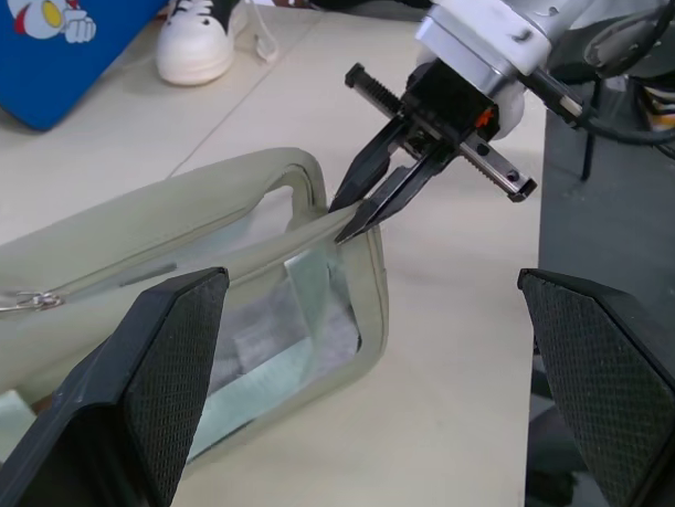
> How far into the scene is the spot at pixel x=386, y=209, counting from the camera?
roughly 229 mm
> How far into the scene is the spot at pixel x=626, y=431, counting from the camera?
roughly 65 mm
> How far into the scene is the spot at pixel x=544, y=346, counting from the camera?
roughly 93 mm
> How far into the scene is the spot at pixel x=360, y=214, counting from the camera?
roughly 228 mm
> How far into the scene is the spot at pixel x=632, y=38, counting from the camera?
roughly 224 mm
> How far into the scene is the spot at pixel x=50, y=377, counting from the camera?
roughly 171 mm
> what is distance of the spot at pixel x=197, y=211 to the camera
roughly 230 mm
